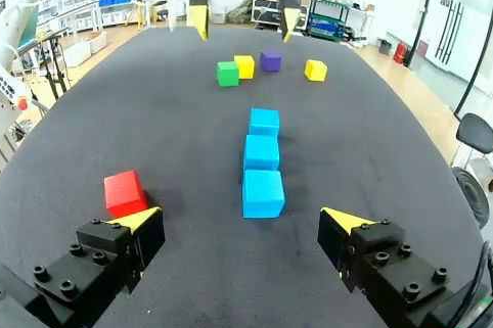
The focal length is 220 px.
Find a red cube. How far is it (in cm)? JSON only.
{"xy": [123, 189], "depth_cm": 14.4}
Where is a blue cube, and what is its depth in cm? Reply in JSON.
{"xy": [264, 198], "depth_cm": 15.7}
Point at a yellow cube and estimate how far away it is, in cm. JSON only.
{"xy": [243, 60], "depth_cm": 34.5}
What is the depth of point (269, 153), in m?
0.192
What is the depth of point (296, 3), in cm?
21.8
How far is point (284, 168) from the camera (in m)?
0.220
